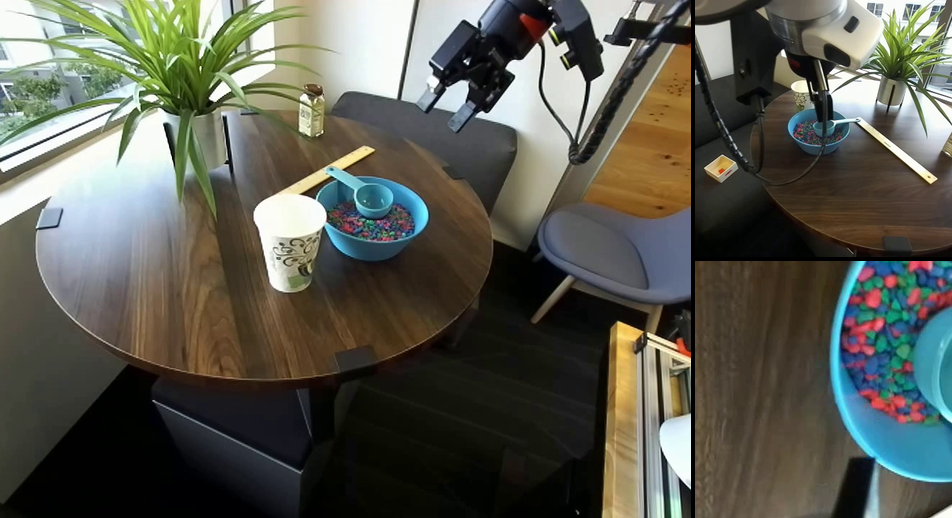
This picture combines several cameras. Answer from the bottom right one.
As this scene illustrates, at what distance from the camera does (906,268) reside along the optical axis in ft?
0.925

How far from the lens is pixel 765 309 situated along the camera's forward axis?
0.311m

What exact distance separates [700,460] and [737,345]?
71mm

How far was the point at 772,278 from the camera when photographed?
305 mm

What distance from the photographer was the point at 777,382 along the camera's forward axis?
0.334m

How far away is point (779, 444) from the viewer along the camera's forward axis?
353 millimetres

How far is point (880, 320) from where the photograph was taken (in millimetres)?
289

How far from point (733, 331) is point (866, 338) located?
0.069 m

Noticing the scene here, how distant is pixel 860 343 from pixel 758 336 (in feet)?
0.188

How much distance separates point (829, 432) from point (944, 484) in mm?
110

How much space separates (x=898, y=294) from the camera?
0.286 metres

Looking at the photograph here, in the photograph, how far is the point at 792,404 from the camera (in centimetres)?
34.4

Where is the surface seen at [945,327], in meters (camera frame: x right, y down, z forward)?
(0.060, -0.031, 0.286)

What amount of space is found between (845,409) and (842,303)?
5.3 centimetres

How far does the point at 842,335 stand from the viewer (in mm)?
290

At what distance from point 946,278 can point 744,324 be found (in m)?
0.106

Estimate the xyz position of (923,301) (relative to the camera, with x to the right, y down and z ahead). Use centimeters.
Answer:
(5.0, -4.4, 29.0)

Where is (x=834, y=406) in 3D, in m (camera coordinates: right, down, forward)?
(0.007, 0.010, 0.354)
